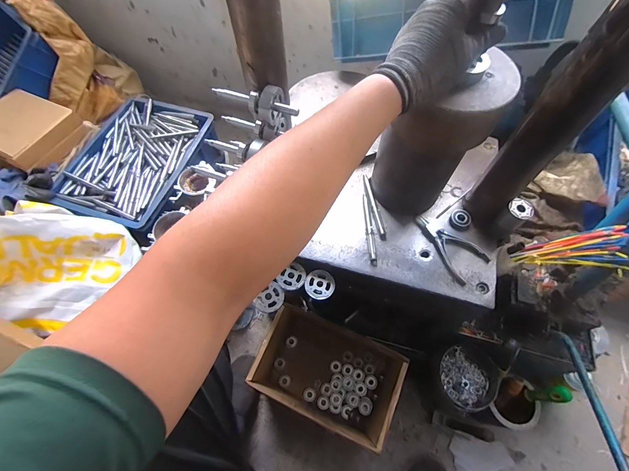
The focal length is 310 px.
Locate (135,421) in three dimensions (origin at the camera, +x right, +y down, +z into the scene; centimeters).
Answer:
(-10.6, 11.0, 19.0)

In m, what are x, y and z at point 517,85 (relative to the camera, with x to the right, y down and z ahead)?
(0.241, -0.178, 0.357)

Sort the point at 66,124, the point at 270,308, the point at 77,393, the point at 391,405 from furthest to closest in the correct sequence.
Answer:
1. the point at 66,124
2. the point at 391,405
3. the point at 270,308
4. the point at 77,393

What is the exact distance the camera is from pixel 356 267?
20.73 inches

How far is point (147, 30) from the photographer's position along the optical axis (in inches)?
43.61

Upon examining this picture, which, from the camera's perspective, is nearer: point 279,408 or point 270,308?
point 270,308

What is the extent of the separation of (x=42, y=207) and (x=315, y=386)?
79.7 centimetres

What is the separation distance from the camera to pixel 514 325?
2.130ft

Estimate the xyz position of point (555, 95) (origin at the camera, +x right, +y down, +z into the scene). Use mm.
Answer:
(280, -163, 349)

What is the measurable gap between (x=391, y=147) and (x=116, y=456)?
44.2cm

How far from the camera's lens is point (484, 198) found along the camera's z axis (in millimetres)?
530

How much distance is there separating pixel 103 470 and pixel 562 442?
101.6cm

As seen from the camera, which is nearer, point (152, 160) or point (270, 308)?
point (270, 308)

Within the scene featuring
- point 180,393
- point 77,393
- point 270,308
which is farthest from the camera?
point 270,308

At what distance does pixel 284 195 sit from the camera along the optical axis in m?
0.24

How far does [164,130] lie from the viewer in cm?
89.7

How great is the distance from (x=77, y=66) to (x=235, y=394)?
1070mm

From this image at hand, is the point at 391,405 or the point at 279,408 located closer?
the point at 391,405

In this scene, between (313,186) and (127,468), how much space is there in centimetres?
21.9

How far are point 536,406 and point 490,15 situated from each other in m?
0.78

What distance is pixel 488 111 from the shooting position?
342mm

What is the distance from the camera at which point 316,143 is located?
0.26m

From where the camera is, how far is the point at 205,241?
21.3 cm
